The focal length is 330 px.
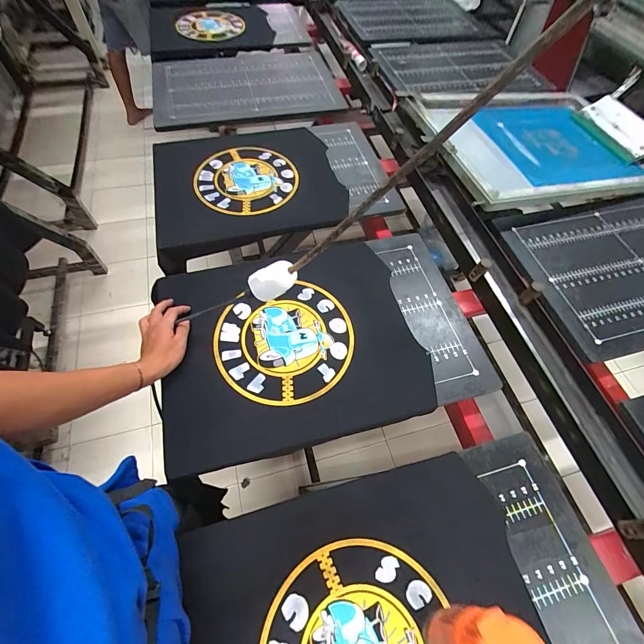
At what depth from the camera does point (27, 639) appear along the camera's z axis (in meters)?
0.216

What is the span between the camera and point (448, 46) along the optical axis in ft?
4.322

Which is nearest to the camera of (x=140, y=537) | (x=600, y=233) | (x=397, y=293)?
(x=140, y=537)

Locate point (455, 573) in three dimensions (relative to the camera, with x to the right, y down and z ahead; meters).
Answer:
(0.190, 0.358, 0.471)

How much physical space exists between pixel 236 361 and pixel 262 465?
867 millimetres

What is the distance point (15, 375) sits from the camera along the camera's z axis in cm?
41.4

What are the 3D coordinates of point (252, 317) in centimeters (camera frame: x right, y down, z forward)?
(-13.9, -1.0, 66.6)

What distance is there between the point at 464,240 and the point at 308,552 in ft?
2.309

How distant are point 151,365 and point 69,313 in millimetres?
1592

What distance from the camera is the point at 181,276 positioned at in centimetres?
72.7

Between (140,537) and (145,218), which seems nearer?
(140,537)

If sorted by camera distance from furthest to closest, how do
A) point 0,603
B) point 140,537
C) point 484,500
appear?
point 484,500, point 140,537, point 0,603

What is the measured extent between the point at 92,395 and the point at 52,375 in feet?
0.192

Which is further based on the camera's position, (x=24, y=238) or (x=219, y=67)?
(x=219, y=67)

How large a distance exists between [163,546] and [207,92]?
1.360 metres

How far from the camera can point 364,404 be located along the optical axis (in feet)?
1.947

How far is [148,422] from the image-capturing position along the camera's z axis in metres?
1.446

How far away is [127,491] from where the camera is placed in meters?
0.389

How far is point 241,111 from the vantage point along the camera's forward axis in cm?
109.9

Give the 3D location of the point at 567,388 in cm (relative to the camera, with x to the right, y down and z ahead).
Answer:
(46.1, 12.5, 62.1)

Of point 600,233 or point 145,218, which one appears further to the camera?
point 145,218

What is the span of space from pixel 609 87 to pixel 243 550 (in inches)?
100.90

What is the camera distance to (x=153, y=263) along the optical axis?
76.77 inches
